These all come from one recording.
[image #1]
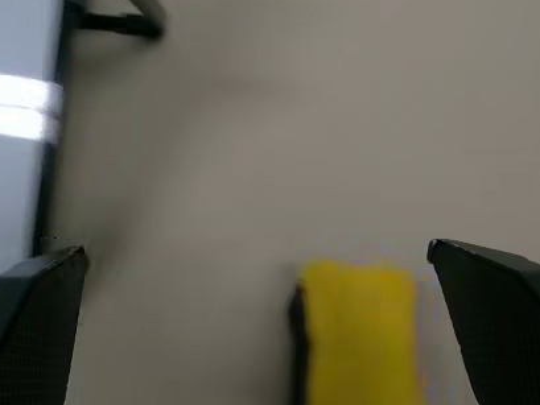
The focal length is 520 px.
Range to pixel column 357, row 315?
17.4 centimeters

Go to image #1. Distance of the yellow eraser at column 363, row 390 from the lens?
16.5 centimeters

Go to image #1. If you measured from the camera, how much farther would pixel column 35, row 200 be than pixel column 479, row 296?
5.8 centimeters

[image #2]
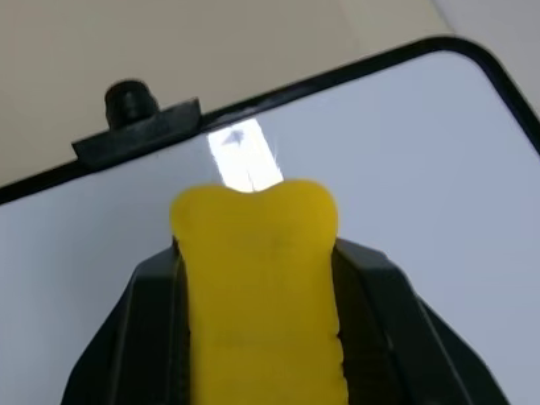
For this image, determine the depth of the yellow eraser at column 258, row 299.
8.9 centimeters

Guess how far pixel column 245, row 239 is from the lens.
9.4 centimeters

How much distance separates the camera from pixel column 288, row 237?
9.6 centimeters

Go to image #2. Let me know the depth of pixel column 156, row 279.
8.1 centimeters

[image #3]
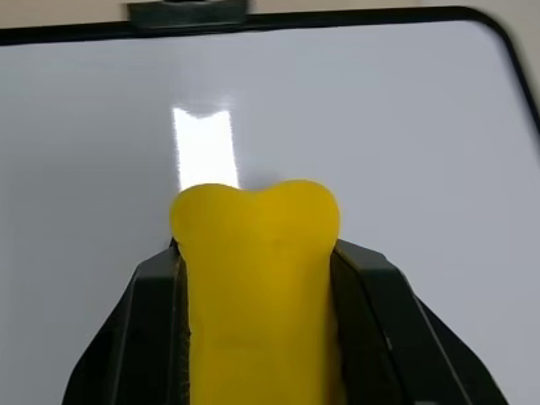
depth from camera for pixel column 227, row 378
8.4 centimeters

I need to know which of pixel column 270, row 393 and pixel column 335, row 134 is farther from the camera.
pixel column 335, row 134

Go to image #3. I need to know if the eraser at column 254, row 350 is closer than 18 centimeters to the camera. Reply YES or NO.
YES

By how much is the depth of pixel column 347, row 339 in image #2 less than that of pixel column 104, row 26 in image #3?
3.4 centimeters

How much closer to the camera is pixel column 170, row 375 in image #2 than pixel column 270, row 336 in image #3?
2.4 centimeters

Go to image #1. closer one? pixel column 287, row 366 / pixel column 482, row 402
pixel column 482, row 402

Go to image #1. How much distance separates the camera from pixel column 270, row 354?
18.5 centimeters

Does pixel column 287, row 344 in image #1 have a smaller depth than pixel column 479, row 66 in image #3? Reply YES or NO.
NO

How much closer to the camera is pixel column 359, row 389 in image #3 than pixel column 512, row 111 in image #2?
5.3 centimeters

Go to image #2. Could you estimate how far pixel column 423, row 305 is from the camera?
7.8 centimeters

